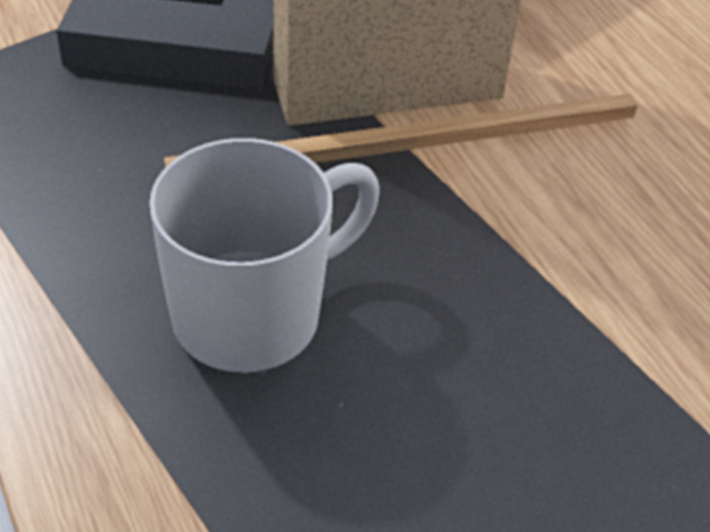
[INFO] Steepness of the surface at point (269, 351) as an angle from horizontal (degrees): 86
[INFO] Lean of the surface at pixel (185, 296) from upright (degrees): 3
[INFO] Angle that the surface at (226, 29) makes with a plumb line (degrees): 90
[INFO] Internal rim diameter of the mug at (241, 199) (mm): 81
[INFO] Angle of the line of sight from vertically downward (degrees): 43
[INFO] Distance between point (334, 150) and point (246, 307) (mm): 171
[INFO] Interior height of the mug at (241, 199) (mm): 73
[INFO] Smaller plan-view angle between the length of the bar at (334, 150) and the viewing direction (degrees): 73
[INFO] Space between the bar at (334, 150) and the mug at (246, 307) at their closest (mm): 67
